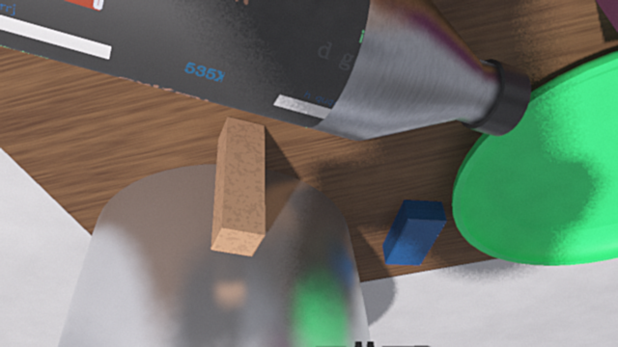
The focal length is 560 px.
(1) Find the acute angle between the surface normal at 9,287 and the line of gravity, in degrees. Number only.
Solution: 0
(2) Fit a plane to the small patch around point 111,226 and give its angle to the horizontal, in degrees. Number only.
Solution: 85
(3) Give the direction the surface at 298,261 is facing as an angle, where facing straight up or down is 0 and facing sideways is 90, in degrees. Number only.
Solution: 87
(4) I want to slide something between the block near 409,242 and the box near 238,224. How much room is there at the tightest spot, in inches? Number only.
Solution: 4
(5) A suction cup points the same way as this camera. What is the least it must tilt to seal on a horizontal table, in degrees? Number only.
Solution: 50
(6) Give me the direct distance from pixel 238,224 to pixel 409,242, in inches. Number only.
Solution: 6
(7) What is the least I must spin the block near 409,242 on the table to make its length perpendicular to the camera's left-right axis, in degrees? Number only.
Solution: 12
